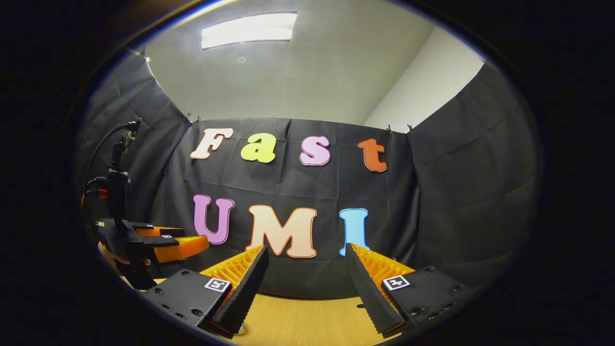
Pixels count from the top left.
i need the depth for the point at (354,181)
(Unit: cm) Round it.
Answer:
about 88 cm
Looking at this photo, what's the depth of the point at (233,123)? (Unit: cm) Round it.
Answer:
about 106 cm
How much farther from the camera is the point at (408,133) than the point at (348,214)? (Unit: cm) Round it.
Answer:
about 27 cm
